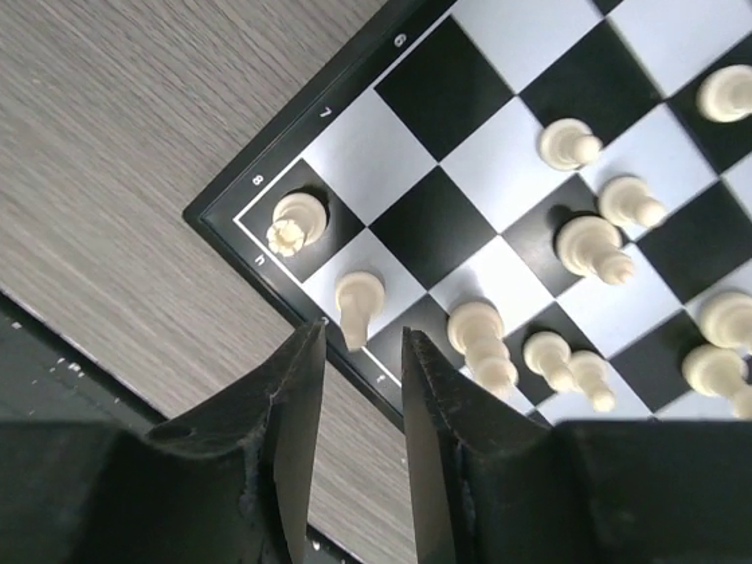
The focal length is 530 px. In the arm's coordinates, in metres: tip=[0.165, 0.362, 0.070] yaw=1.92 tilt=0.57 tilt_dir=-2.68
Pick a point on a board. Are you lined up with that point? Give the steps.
Board: at (411, 133)
Going straight down, the gripper lands at: (363, 326)
Error right in the image ≈ 0.013 m
Error up in the image ≈ 0.056 m
Image right, in the arm's axes = (cos(yaw), sin(yaw)) = (cos(1.92), sin(1.92)) = (-0.342, 0.940)
Image up, in the arm's axes = (-sin(yaw), cos(yaw)) = (-0.940, -0.342)
Move = error right * image right + error up * image up = 0.013 * (-0.342, 0.940) + 0.056 * (-0.940, -0.342) = (-0.057, -0.007) m
Goal = tip + move = (0.165, 0.362) + (-0.057, -0.007) = (0.108, 0.355) m
Length of the move = sqrt((-0.057)^2 + (-0.007)^2) = 0.057 m
Lined up (within 0.02 m)? 0.057 >= 0.02, so no
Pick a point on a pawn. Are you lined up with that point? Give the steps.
Pawn: at (736, 93)
Going straight down, the gripper lands at: (363, 326)
Error right in the image ≈ 0.104 m
Error up in the image ≈ 0.069 m
Image right, in the arm's axes = (cos(yaw), sin(yaw)) = (cos(1.92), sin(1.92)) = (-0.342, 0.940)
Image up, in the arm's axes = (-sin(yaw), cos(yaw)) = (-0.940, -0.342)
Move = error right * image right + error up * image up = 0.104 * (-0.342, 0.940) + 0.069 * (-0.940, -0.342) = (-0.100, 0.074) m
Goal = tip + move = (0.165, 0.362) + (-0.100, 0.074) = (0.065, 0.436) m
Length of the move = sqrt((-0.100)^2 + 0.074^2) = 0.124 m
Lined up (within 0.02 m)? 0.124 >= 0.02, so no
